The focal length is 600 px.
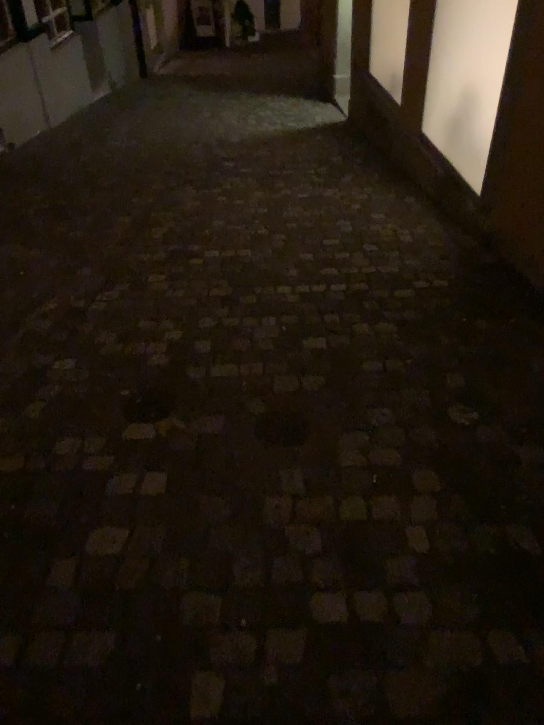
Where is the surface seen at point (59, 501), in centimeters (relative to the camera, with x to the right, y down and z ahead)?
(-60, 42, 169)

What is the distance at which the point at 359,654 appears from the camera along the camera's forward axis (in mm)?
1261

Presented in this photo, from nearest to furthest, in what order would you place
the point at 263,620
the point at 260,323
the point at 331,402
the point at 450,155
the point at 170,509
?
the point at 263,620 < the point at 170,509 < the point at 331,402 < the point at 260,323 < the point at 450,155

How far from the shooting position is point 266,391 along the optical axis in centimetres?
213

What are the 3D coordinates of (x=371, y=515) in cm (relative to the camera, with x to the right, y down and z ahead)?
(27, 43, 160)

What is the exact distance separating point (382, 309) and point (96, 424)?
133cm

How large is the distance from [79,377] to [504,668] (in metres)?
1.67

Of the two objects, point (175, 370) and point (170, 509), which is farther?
point (175, 370)

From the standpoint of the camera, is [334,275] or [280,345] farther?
[334,275]

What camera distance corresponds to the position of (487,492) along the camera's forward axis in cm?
166

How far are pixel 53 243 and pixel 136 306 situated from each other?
104 centimetres

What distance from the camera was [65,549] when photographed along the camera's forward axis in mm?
1540

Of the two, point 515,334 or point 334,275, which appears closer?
point 515,334

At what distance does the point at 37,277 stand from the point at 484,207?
235 centimetres

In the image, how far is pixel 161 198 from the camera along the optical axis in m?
4.18

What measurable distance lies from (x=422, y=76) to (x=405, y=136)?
457mm

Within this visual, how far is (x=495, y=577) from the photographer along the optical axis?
1.41m

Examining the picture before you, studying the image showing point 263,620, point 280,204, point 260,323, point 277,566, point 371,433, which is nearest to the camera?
point 263,620

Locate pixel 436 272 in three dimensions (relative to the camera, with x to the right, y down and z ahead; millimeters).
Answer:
(821, -411, 2965)

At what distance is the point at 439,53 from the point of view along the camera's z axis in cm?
376

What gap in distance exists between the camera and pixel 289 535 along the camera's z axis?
155cm

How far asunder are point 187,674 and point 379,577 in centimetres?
49

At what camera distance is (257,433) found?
1.93 m
